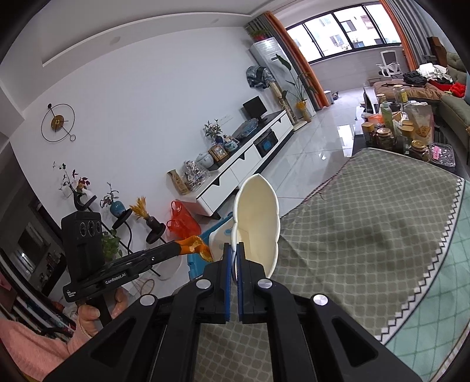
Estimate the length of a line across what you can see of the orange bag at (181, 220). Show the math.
True size: about 25.4 cm
Edge pixels: (169, 230), (190, 214)
Size in the image = sqrt((190 - 169)^2 + (230 - 214)^2) = 26 px
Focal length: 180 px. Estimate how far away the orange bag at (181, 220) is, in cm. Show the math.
Distance = focal length * true size / size in the image = 180 * 25.4 / 26 = 175.8 cm
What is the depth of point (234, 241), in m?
0.118
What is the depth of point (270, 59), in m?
2.315
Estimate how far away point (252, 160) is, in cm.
201.9
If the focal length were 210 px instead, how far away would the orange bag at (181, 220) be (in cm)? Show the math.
Distance = focal length * true size / size in the image = 210 * 25.4 / 26 = 205.2 cm
